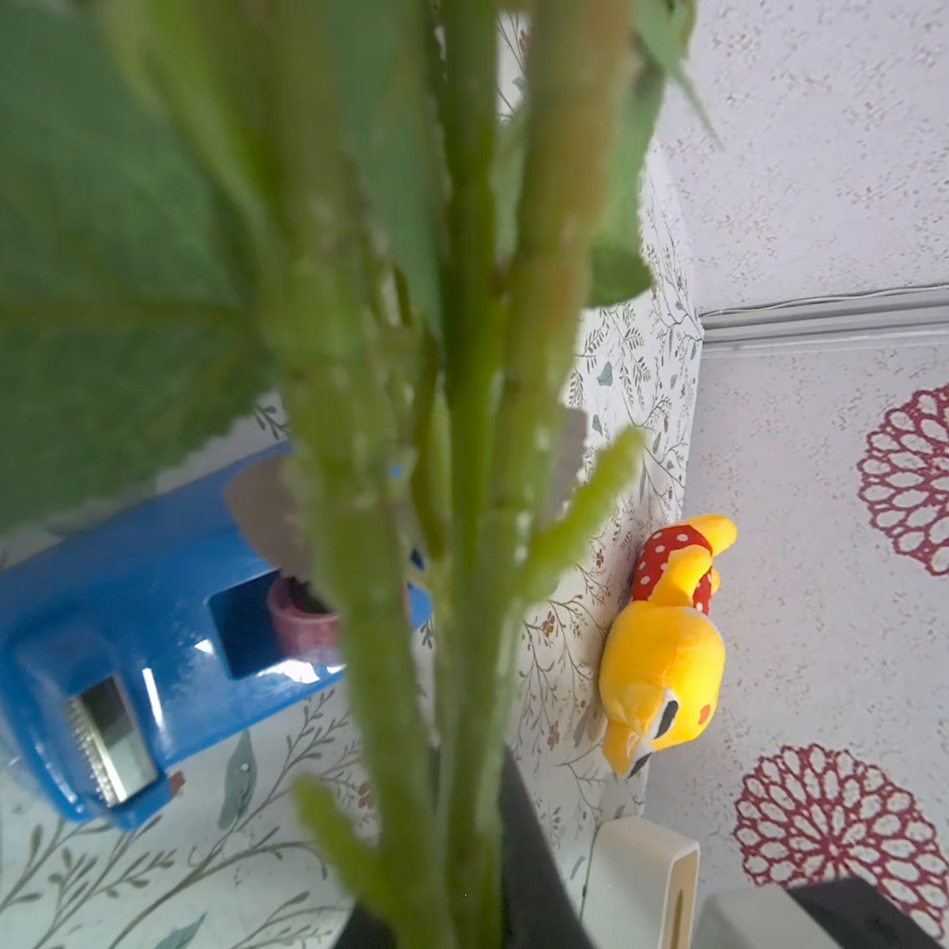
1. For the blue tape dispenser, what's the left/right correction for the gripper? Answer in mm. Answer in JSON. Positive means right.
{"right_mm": -71}
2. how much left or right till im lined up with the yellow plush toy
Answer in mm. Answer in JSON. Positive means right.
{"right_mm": 134}
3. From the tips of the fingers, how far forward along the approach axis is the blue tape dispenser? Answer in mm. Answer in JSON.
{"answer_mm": 18}
